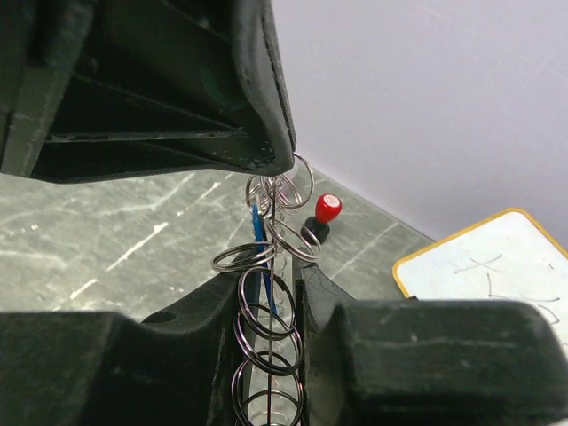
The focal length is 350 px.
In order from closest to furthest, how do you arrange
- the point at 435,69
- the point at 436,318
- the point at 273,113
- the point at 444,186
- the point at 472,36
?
the point at 436,318 < the point at 273,113 < the point at 472,36 < the point at 435,69 < the point at 444,186

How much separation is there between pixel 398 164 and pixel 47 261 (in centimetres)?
52.1

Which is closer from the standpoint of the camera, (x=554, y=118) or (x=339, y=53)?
(x=554, y=118)

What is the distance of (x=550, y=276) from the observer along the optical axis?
1.448 feet

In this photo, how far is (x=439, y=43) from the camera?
0.477 metres

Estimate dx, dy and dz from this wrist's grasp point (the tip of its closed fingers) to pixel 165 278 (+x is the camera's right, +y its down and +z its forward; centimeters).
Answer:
(-14.4, 6.2, 25.8)

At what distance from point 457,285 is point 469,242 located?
0.067m

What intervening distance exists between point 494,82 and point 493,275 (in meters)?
0.262

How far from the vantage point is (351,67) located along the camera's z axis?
0.550 m

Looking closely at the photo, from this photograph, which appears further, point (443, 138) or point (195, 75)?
point (443, 138)

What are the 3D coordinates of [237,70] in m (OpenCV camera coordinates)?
(-0.010, -0.026, 0.065)

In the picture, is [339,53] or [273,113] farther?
[339,53]

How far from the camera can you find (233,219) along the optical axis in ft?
1.653

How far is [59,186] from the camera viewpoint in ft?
1.463

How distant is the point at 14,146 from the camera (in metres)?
0.070

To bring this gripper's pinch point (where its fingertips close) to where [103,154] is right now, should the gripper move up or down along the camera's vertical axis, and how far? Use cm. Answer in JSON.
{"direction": "up", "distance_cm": 3.2}

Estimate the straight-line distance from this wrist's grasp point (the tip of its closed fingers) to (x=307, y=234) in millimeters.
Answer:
366

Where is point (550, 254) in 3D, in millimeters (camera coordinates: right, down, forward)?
(342, 58, 454)

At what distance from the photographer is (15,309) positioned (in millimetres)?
335

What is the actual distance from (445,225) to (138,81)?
0.630 meters

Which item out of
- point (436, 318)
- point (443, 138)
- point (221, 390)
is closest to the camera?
point (436, 318)

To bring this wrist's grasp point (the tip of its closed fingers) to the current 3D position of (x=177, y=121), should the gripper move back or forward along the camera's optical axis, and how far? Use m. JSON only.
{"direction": "back", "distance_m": 0.064}

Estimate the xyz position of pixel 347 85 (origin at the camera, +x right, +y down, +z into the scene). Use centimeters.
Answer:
(9.3, -20.4, 56.8)

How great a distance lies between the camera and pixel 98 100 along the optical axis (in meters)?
0.074

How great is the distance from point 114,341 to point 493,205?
0.631 metres

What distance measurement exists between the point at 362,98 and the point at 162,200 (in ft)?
1.148

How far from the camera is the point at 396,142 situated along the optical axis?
0.581 metres
